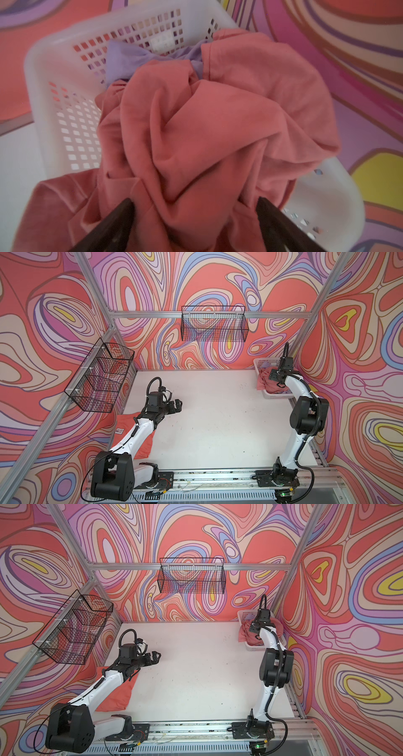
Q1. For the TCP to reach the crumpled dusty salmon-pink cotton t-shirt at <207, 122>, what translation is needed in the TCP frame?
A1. Right 0.012m; up 0.037m; forward 0.043m

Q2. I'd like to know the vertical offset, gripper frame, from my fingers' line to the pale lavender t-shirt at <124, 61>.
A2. Up 0.072m

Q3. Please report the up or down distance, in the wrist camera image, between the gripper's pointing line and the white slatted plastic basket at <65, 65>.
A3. Up 0.069m

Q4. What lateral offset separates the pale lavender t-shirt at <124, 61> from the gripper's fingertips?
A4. Left 0.104m

